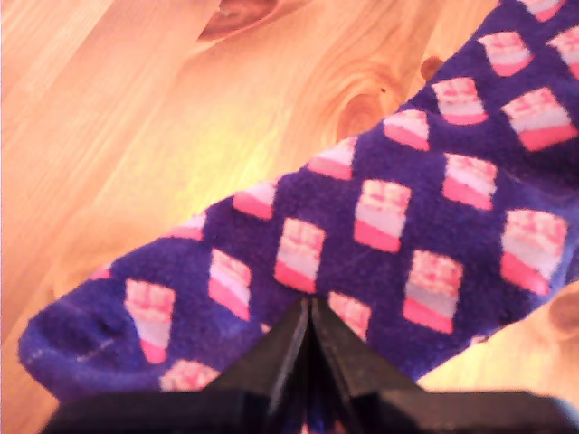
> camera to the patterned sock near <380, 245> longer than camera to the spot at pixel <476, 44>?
no
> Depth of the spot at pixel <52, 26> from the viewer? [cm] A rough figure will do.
18 cm
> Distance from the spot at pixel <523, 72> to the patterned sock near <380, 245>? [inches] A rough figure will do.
3 in
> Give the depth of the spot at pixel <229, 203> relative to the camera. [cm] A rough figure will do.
13 cm
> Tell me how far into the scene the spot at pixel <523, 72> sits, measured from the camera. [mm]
145 mm
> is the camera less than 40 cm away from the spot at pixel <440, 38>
yes
